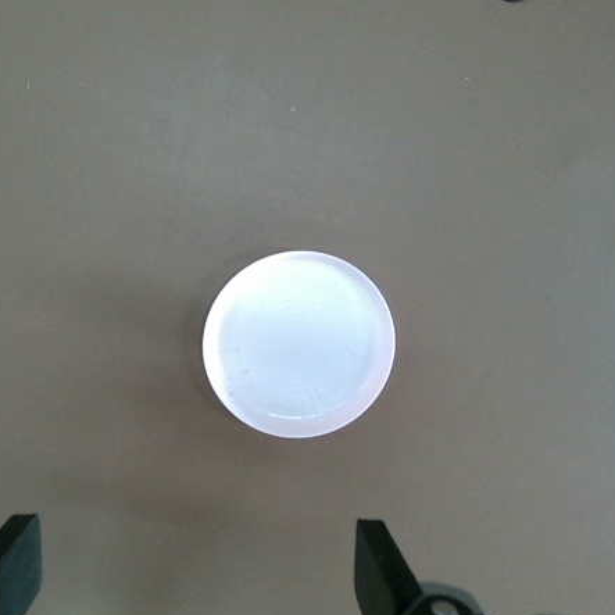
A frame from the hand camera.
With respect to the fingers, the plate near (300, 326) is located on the right.
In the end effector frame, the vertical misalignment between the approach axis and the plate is 1.0 in up.
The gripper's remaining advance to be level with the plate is 14.6 in.
